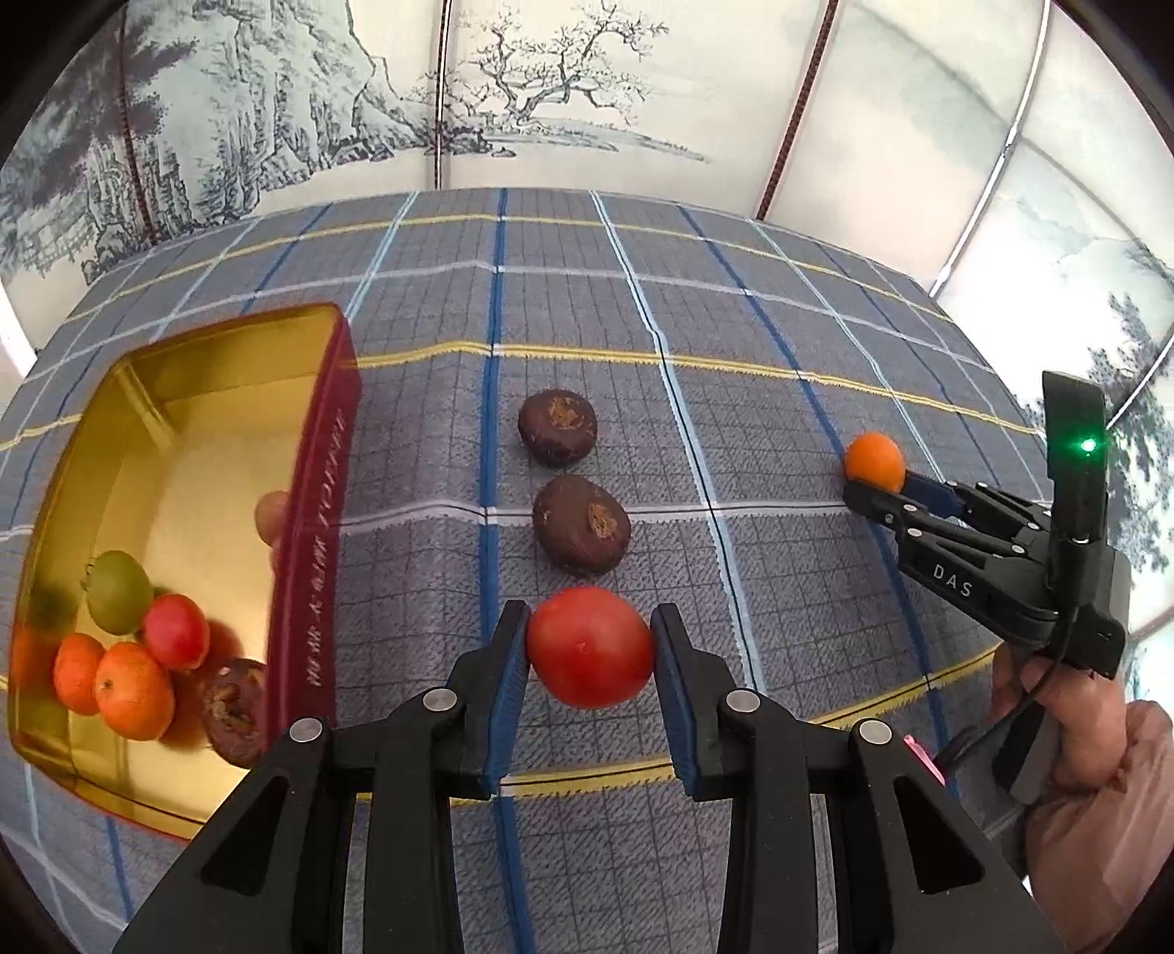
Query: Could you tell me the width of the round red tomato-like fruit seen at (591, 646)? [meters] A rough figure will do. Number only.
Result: 0.03
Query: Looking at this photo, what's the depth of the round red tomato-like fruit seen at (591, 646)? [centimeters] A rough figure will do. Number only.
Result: 10
